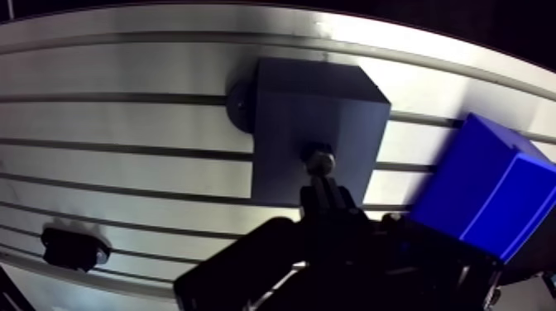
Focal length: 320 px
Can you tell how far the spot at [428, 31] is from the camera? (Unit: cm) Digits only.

20.4

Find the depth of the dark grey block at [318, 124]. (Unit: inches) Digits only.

6.7

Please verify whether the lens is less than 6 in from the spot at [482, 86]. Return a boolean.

false

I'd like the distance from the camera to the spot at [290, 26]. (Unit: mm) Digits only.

206

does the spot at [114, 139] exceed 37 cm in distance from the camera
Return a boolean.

false

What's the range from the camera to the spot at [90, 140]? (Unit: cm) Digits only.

25.7

